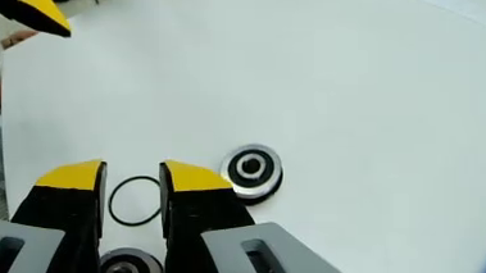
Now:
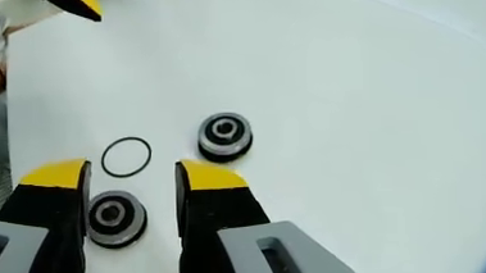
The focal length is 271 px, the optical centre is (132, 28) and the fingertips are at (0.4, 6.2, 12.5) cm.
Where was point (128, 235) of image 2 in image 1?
out of view
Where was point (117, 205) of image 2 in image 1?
[129, 267]
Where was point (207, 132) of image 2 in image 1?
[230, 171]
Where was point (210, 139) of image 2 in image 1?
[235, 179]
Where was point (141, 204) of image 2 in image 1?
[158, 263]
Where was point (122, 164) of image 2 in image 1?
[132, 211]
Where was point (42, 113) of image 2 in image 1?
[34, 142]
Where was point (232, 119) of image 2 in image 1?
[259, 153]
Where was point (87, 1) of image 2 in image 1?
[56, 18]
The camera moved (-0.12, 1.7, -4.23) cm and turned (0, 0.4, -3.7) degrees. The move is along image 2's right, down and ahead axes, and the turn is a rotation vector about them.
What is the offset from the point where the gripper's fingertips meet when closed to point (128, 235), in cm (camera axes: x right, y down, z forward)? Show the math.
Same point in image 1: out of view, so can't triangulate
Depth by eye ≈ 13.0 cm
Right of the camera ≈ -0.3 cm
Down from the camera ≈ 12.6 cm
From the fingertips = (right, down, depth) − fingertips = (-0.3, 12.6, 13.0) − (0.4, 6.2, 12.5) = (-0.7, 6.4, 0.5) cm
Between the fingers? no
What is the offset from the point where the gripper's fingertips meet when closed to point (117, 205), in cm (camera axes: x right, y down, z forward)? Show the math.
Same point in image 1: (129, 267)
Lens distortion: too large to triangulate
Depth by eye ≈ 15.0 cm
Right of the camera ≈ -1.0 cm
Down from the camera ≈ 11.6 cm
From the fingertips = (right, down, depth) − fingertips = (-1.0, 11.6, 15.0) − (0.4, 6.2, 12.5) = (-1.4, 5.4, 2.5) cm
Between the fingers? no
